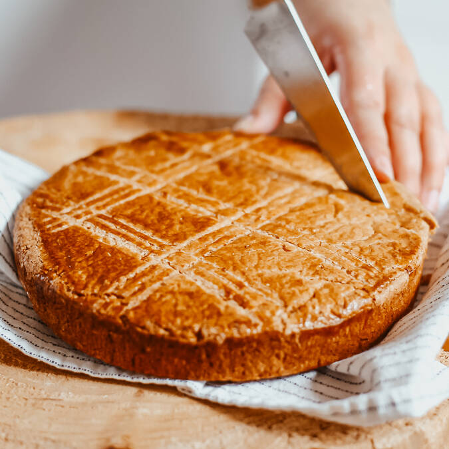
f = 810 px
What is the distance between the camera and the round cake seen at (217, 257)? Answer in millimetres. A rough figure will do.
425
The round cake seen at (217, 257) length? Answer in millimetres. A rough figure will do.
213
